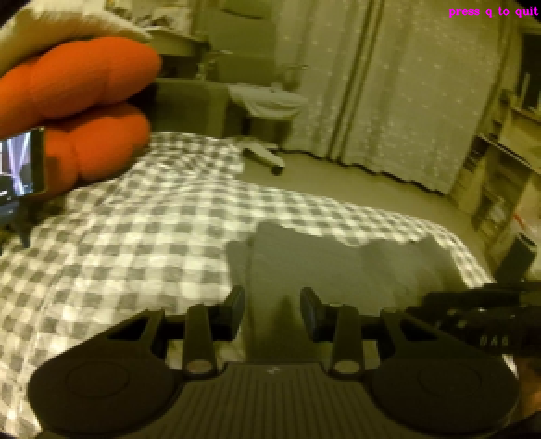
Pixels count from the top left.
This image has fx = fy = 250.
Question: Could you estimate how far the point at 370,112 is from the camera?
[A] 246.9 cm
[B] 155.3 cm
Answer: B

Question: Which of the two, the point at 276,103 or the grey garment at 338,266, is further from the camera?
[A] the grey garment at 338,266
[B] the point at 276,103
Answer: B

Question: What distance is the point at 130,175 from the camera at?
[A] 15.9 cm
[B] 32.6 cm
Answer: B

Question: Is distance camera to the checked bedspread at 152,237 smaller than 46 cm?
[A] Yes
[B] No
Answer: A

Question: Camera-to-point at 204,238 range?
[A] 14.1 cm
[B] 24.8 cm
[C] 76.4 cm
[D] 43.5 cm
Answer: B

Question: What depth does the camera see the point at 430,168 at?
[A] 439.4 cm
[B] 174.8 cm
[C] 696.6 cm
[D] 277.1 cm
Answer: B

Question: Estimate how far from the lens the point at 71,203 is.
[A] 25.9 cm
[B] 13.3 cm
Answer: A

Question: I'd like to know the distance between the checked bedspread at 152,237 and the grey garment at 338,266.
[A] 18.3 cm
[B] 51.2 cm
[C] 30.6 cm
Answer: A

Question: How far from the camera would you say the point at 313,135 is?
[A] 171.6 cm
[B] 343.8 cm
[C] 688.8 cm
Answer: A

